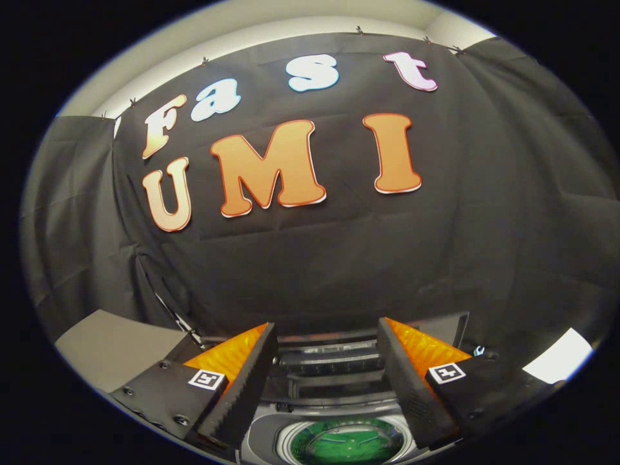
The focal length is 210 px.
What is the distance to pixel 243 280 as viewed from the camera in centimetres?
77.8

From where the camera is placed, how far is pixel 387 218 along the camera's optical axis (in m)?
0.632

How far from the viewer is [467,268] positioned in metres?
0.623

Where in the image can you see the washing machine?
[332,378]

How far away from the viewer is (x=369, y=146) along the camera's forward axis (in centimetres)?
60.0

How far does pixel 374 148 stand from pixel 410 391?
0.683 m

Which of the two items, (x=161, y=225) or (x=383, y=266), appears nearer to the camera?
(x=383, y=266)

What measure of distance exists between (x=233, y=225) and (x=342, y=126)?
1.762 feet

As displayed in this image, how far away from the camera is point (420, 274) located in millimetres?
654

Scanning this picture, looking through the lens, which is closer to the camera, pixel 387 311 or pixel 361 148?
pixel 361 148

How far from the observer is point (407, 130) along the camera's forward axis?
573 mm

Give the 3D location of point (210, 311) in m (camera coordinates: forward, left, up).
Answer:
(0.917, 0.508, -0.447)

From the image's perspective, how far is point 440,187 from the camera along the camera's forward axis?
0.587 m

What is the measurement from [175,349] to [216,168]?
2.220 ft

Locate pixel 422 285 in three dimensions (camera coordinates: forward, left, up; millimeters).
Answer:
(662, -400, -215)

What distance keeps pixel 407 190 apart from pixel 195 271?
914mm

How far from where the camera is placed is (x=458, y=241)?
2.007ft

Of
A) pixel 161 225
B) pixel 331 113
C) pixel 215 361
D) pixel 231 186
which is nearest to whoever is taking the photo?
pixel 215 361
